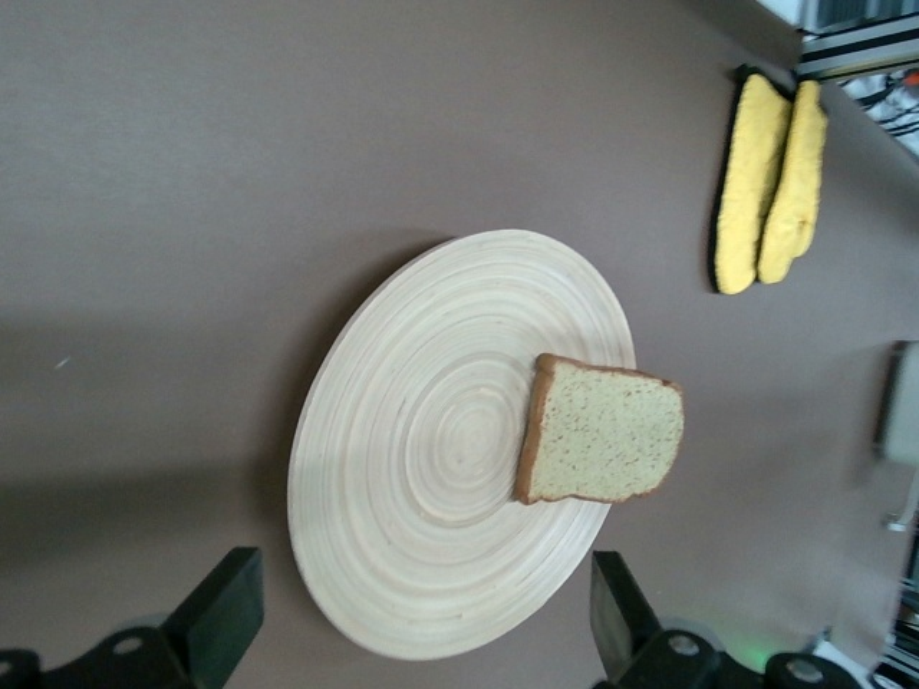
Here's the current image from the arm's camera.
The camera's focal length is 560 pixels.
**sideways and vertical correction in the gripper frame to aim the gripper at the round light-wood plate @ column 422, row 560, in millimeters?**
19 millimeters left, then 103 millimeters down.

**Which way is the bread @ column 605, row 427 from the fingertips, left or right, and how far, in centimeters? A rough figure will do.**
12 centimeters right.

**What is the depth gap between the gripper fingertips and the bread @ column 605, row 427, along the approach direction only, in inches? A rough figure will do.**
11 inches.

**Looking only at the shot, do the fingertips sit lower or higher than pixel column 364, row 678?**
Higher.

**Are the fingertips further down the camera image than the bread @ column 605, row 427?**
Yes.

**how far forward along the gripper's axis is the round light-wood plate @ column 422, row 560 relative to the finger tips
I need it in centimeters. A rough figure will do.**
21 centimeters.

